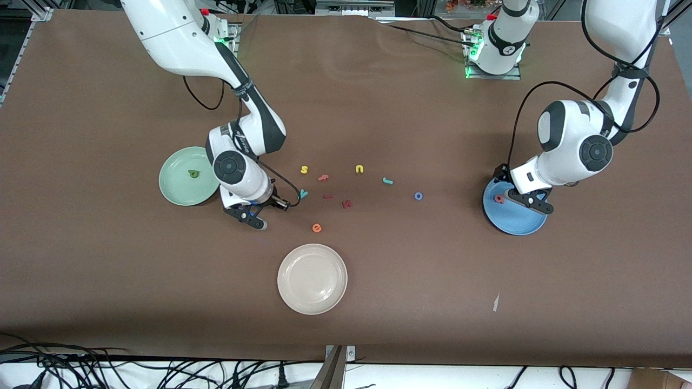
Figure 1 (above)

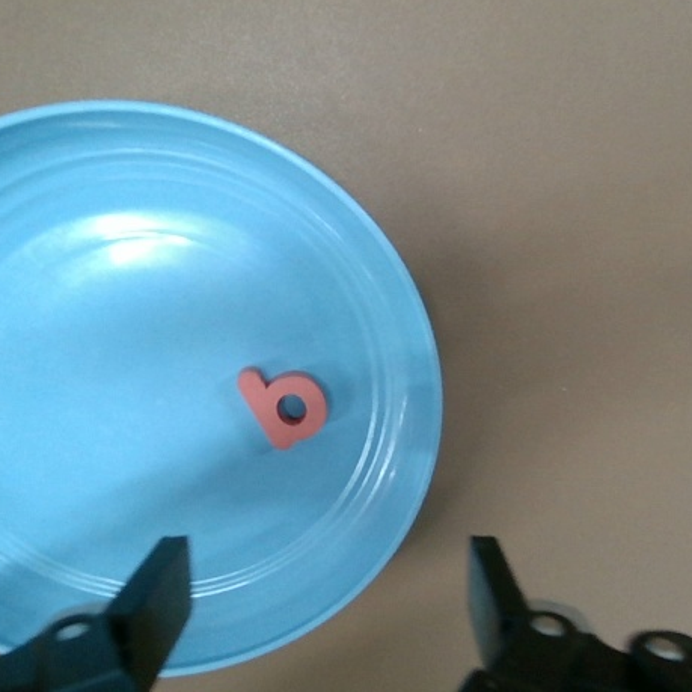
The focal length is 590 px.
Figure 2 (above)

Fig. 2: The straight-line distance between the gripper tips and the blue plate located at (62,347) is 117 mm.
